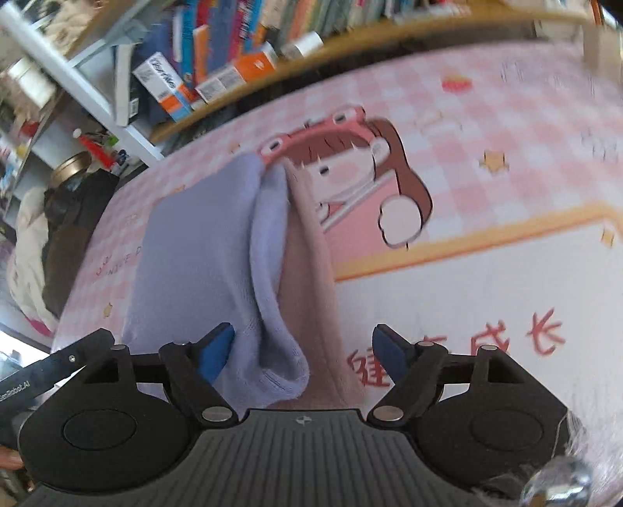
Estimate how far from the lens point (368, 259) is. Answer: 20.1 cm, roughly.
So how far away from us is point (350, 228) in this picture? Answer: 22.2 cm from the camera.
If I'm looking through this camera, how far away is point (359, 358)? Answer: It's roughly 16.2 cm from the lens.
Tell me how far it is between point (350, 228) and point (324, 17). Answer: Somewhere around 39.3 cm.
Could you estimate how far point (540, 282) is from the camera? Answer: Close to 13.3 cm.
